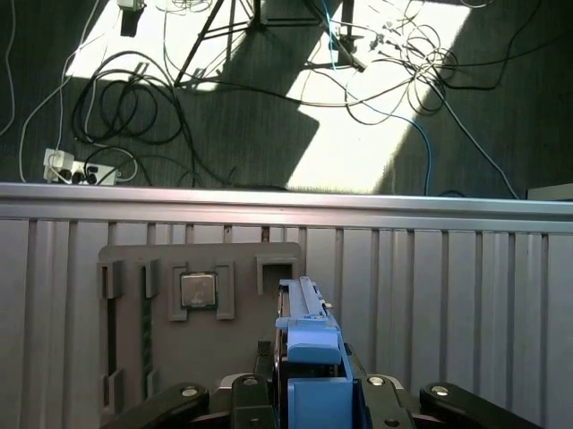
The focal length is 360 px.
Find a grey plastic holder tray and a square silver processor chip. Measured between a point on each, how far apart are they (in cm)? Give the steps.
Grey plastic holder tray: at (159, 343), depth ~ 35.9 cm
Square silver processor chip: at (198, 285), depth ~ 35.2 cm
Gap in the image plane ~ 7.4 cm
Depth gap = 35.9 - 35.2 = 0.7 cm
Distance = sqrt(gap in the image plane**2 + depth gap**2) = sqrt(7.4**2 + 0.7**2) = 7.4 cm
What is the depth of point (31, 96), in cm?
118.2
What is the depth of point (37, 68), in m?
1.19
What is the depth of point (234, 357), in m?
0.36
